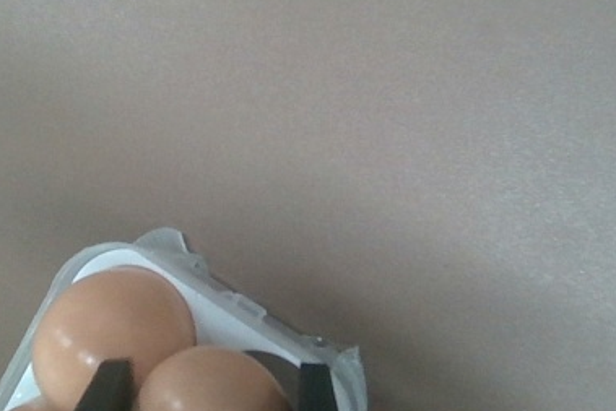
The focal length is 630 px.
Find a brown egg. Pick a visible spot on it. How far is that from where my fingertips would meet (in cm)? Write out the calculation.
Where the fingertips would meet: pixel (217, 405), depth ≈ 16.4 cm
Brown egg: pixel (119, 312), depth ≈ 16.1 cm
Ahead = object depth − fingertip depth = 16.1 − 16.4 = -0.3 cm
Right of the fingertips ≈ -2.5 cm
Down from the fingertips ≈ -2.5 cm
Distance = √(ahead² + right² + down²) = √((-0.3)² + (-2.5)² + (-2.5)²) = 3.5 cm
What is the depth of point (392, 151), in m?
0.202
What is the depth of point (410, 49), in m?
0.205
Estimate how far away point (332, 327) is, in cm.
20.0
